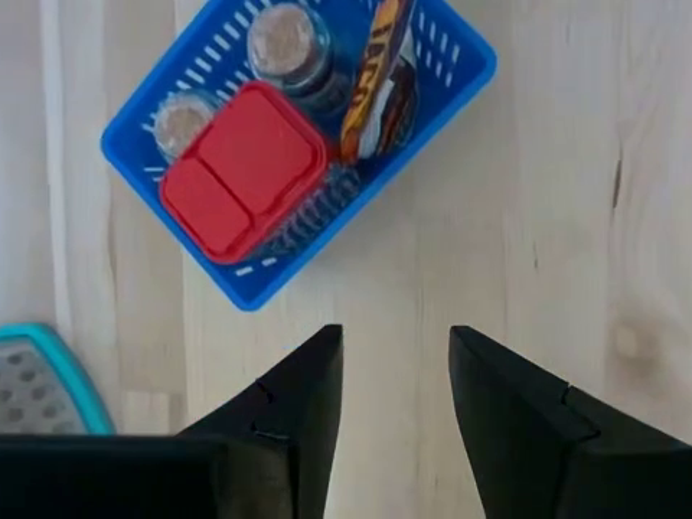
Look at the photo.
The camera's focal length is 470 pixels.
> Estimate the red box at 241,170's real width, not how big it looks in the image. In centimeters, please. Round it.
about 6 centimeters
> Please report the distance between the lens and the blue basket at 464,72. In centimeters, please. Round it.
about 20 centimeters
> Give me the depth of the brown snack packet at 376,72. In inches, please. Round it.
about 7 inches
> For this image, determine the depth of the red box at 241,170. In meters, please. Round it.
about 0.18 meters
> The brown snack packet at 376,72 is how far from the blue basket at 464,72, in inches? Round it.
about 2 inches
